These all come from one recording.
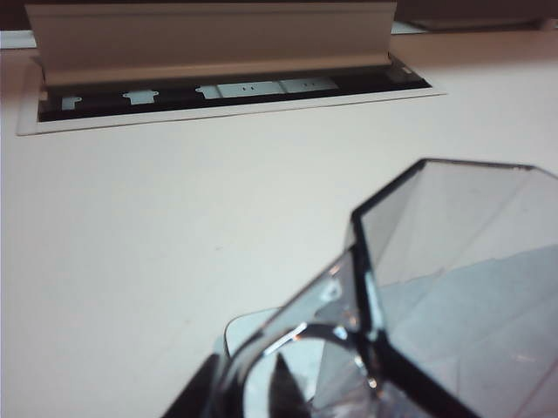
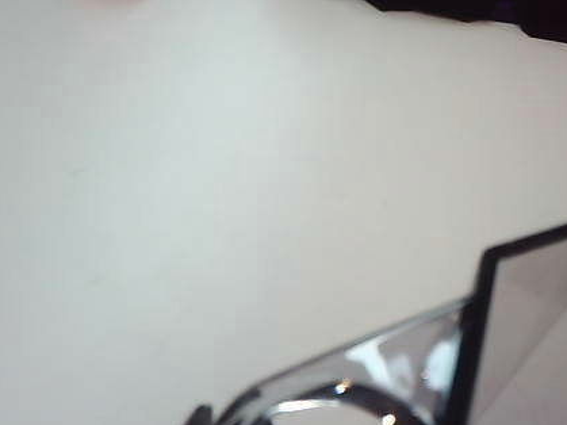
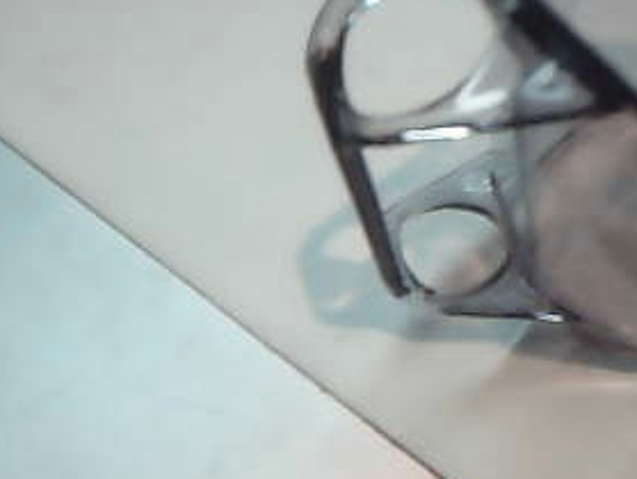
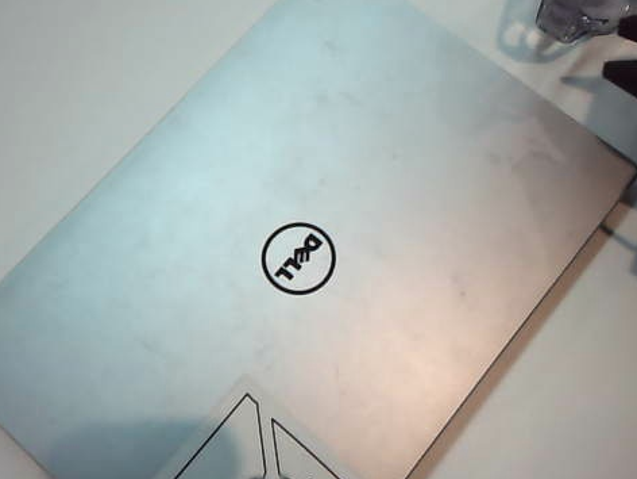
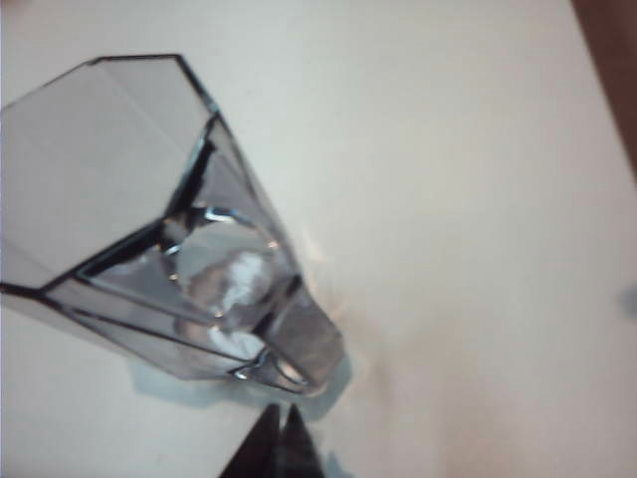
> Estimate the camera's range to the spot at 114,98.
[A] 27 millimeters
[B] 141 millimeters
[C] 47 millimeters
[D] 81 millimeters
[B]
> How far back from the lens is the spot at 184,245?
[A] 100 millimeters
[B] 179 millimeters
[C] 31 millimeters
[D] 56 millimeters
[A]
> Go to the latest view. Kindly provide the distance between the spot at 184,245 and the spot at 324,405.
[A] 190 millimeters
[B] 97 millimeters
[B]
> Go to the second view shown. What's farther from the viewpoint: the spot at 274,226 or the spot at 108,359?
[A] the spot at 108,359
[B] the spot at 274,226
[B]
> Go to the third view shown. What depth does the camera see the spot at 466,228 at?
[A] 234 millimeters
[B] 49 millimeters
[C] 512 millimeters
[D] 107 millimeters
[A]
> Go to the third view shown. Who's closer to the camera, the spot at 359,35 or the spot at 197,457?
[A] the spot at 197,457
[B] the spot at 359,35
[A]
